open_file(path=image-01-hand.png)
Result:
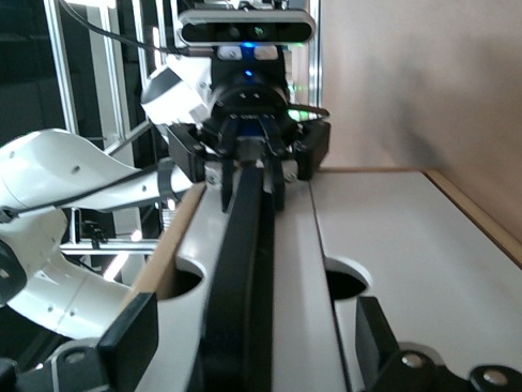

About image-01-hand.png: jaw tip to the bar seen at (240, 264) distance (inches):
0.8
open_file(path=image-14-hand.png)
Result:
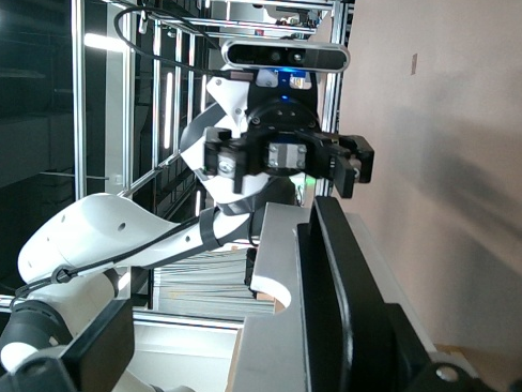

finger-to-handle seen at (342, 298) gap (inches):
1.6
